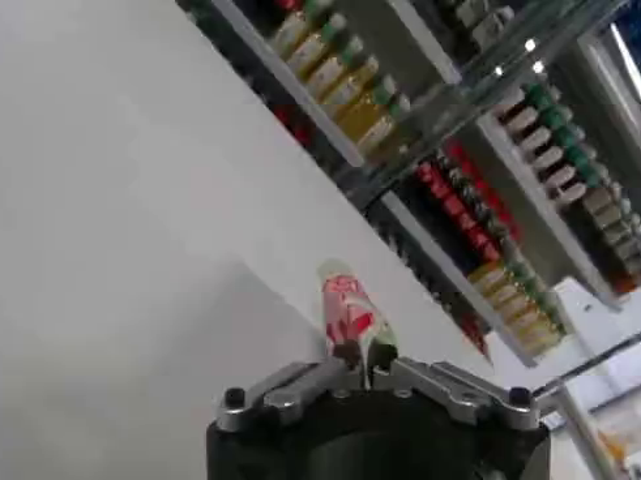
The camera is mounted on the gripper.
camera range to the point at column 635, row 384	229 centimetres
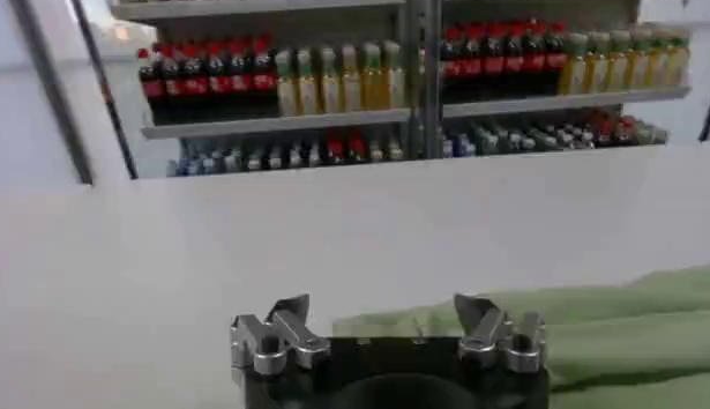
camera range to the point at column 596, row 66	127 centimetres
